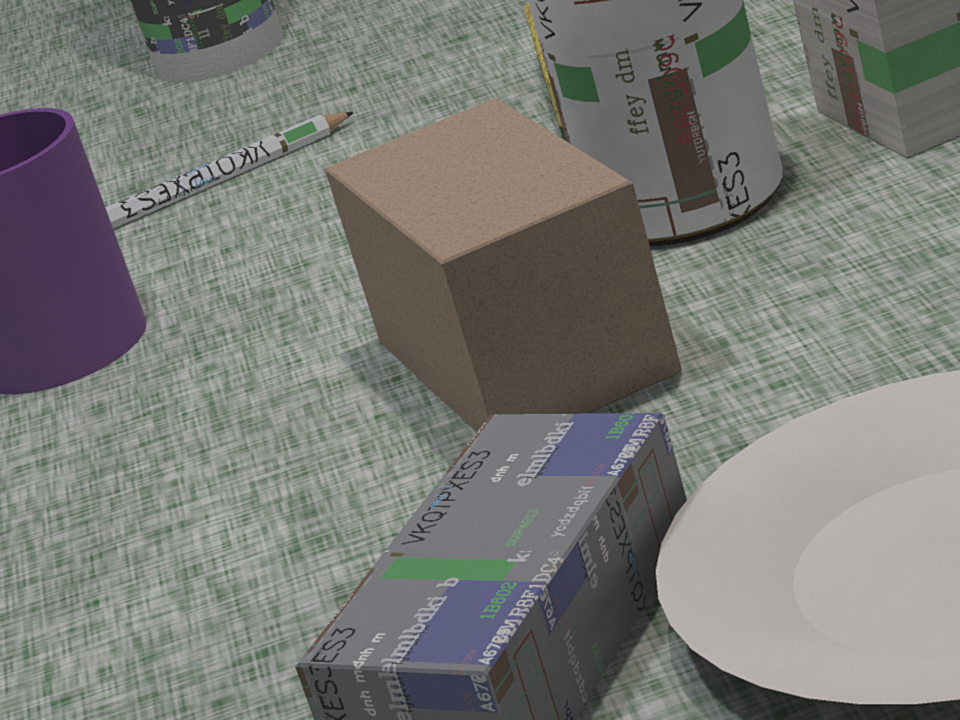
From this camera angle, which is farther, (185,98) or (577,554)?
(185,98)

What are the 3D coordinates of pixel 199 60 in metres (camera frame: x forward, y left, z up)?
(1.225, 0.133, 0.142)

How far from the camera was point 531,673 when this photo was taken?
66.2cm

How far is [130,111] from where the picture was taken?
47.92 inches

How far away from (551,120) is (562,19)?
17.1 cm

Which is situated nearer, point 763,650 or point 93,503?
point 763,650

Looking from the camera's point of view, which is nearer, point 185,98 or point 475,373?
point 475,373

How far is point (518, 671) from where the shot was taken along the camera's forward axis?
2.151ft

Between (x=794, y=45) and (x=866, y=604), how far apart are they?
42.7 cm

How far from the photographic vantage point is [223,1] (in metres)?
1.215

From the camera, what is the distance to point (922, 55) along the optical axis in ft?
3.040

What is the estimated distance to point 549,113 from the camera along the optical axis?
107.3 centimetres

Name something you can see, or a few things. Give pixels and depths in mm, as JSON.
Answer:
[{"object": "box", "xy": [507, 577], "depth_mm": 678}]

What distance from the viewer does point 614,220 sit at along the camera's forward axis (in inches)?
31.96

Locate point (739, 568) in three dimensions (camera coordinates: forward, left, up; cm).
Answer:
(70.8, -7.1, -5.7)

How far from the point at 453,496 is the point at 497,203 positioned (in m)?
0.133

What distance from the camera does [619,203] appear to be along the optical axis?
0.811 metres

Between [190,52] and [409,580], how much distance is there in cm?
58.4
